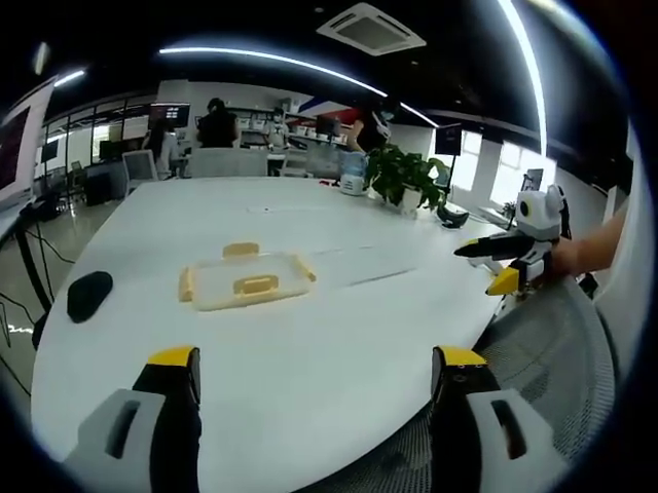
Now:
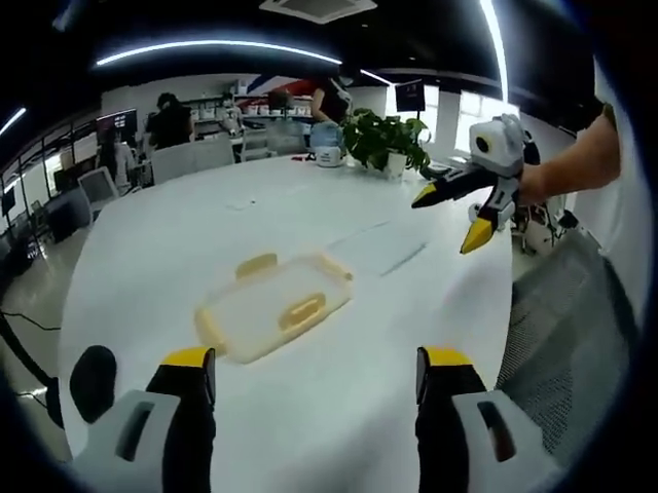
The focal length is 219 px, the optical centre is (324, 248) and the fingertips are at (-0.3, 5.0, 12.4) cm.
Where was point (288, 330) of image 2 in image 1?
[240, 295]
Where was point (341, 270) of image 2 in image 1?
[306, 270]
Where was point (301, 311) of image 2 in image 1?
[253, 284]
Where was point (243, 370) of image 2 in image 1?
[199, 315]
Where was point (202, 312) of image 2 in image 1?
[187, 272]
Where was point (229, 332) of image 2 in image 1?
[200, 289]
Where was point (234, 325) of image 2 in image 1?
[206, 285]
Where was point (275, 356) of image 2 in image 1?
[226, 313]
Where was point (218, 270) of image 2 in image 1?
[212, 249]
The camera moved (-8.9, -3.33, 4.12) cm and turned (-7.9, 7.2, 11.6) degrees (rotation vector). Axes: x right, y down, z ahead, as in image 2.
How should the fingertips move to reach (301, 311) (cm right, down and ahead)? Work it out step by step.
In image 1: (253, 284)
Lens distortion: small
Without the rotation = (253, 284) rotated by (7.9, -7.2, -11.6) degrees = (229, 271)
Parallax in x = 229 - 301 = -72 px
Pixels from centre = 229 - 324 = -95 px
Depth = (focal length * move right - pixels from centre * move ahead) / parallax = (219 * (-8.9) - (-95) * 4.12) / (-72) = (-1949.1 - (-391.4)) / (-72) = -1557.7 / (-72) = 21.6 cm
Right of the camera ≈ -2.4 cm
Down from the camera ≈ 6.5 cm
From the fingertips = (right, down, depth) - fingertips = (-2.4, 6.5, 21.6) - (-0.3, 5.0, 12.4) = (-2.1, 1.5, 9.2) cm
Would the fingertips close on that exact spot? no
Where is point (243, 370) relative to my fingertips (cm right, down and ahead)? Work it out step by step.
In image 1: (199, 315)
Lens distortion: too large to triangulate
Depth ≈ 17.4 cm
Right of the camera ≈ -7.8 cm
Down from the camera ≈ 11.6 cm
From the fingertips = (right, down, depth) - fingertips = (-7.8, 11.6, 17.4) - (-0.3, 5.0, 12.4) = (-7.5, 6.6, 5.0) cm
Would the fingertips close on that exact spot? no
